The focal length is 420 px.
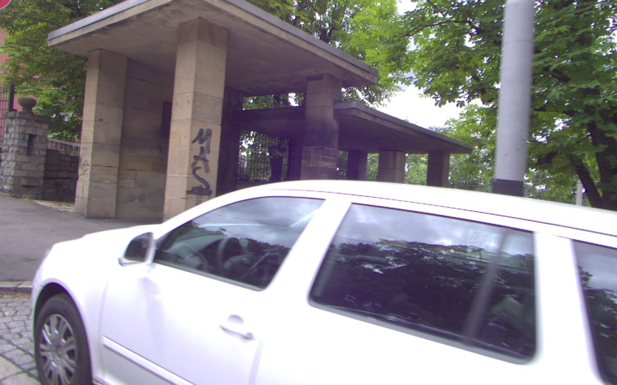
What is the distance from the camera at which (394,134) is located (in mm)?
9678

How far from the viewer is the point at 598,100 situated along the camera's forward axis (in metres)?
5.76

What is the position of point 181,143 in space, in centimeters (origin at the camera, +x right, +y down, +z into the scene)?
(-176, -66, 591)

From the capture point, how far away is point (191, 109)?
5.80m

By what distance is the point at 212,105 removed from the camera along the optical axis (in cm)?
597

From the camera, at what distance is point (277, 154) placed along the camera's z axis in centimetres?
1375

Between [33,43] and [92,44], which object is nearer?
[92,44]

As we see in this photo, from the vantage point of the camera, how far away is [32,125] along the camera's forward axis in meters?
9.45

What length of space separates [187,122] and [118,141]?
2.92 m

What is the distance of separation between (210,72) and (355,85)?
3.61 meters

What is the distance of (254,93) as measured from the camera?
33.6 feet

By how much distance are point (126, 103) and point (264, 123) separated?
2.96 meters

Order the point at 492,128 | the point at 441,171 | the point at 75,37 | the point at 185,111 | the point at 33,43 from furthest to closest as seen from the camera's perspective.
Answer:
the point at 492,128, the point at 441,171, the point at 33,43, the point at 75,37, the point at 185,111

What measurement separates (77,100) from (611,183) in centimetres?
1509

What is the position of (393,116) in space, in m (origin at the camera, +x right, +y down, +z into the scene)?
(1.81, -1.55, 8.79)

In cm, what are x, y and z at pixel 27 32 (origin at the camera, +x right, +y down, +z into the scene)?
(-610, -335, 929)

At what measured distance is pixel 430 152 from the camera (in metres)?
12.6

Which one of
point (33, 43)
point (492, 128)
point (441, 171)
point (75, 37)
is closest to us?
point (75, 37)

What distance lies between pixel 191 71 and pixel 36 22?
5.79 metres

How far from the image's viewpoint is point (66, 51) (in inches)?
317

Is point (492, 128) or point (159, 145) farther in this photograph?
point (492, 128)

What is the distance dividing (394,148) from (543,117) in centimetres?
381

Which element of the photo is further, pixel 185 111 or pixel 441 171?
pixel 441 171
